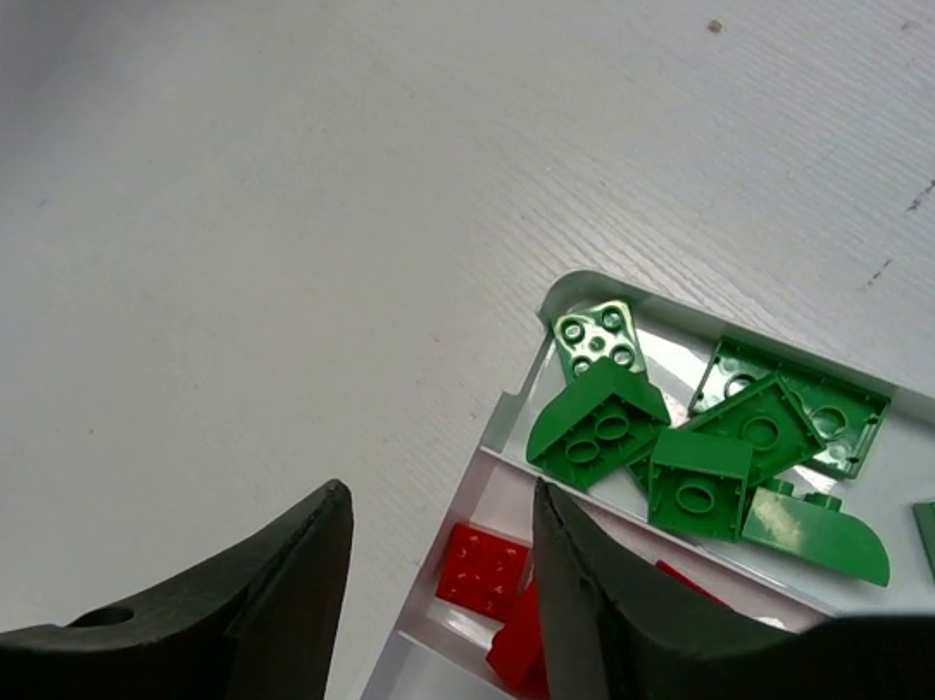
To check whether a tray fits between them, you run a ruler from the green studded plastic brick at <601, 425> toward the green lego at <808, 528>. Which way in the picture does it point, right or left? Answer: right
If the picture were rotated 270 degrees clockwise, would the green lego at <808, 528> appear above or below the green studded plastic brick at <601, 425>? Answer: above
